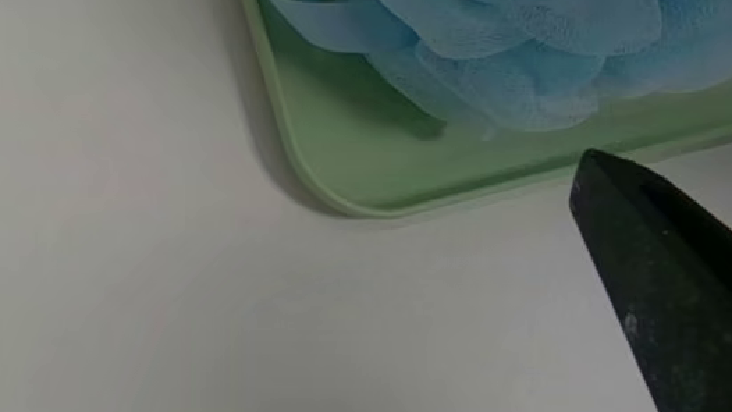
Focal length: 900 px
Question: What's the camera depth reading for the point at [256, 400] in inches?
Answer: 11.6 inches

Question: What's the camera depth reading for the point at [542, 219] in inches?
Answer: 14.1 inches

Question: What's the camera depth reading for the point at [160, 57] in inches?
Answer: 12.0 inches

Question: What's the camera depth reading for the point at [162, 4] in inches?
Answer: 12.1 inches

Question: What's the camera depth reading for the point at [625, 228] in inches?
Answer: 4.7 inches

